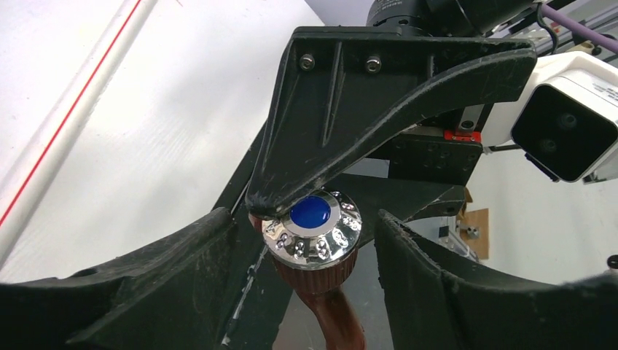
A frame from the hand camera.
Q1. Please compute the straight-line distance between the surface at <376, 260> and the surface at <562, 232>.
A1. 73.9 inches

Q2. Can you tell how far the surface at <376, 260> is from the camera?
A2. 24.0 inches

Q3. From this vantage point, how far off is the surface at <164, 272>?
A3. 3.2 inches

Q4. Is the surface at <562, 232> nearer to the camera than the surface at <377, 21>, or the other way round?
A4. the surface at <377, 21>

